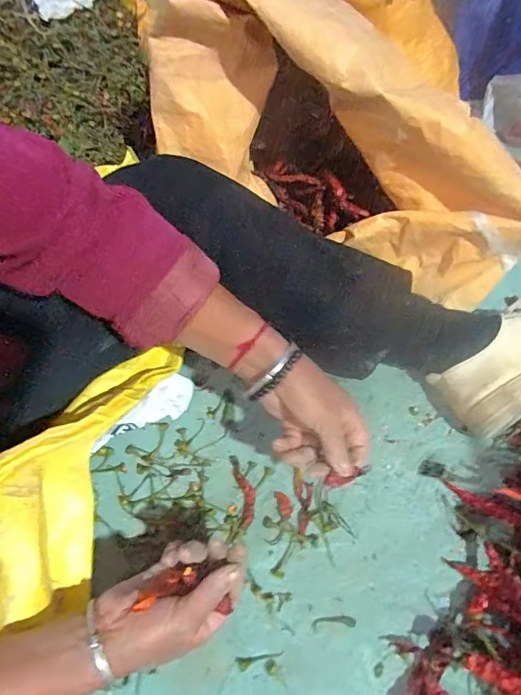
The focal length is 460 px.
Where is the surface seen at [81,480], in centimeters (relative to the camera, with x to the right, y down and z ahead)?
(-16.5, 12.2, 41.4)

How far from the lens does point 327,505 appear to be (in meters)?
0.471

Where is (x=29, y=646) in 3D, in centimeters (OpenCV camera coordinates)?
(-16.2, 21.0, 31.2)

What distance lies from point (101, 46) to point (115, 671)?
74.5 centimetres

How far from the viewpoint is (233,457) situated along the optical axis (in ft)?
1.634

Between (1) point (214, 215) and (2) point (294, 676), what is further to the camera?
(1) point (214, 215)

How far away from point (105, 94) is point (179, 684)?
0.723 m

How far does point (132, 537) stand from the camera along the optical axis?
457 millimetres

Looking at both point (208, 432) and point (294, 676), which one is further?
point (208, 432)

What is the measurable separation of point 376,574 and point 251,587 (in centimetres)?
12.1

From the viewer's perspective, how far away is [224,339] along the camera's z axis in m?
0.386

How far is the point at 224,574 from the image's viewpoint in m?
0.350

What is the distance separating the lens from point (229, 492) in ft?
1.574

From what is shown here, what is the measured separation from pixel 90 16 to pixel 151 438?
1.929 feet

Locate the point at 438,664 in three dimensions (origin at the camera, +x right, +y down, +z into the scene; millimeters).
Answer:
(153, 275, 400)

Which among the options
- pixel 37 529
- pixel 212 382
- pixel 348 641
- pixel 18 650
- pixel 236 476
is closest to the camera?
pixel 18 650

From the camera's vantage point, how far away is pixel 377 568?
445 mm

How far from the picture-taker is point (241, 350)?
1.273 ft

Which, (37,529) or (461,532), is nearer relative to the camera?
(37,529)

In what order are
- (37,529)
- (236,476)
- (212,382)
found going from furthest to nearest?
1. (212,382)
2. (236,476)
3. (37,529)

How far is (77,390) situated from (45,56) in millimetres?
503

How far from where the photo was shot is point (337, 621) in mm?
422

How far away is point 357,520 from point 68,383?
0.318m
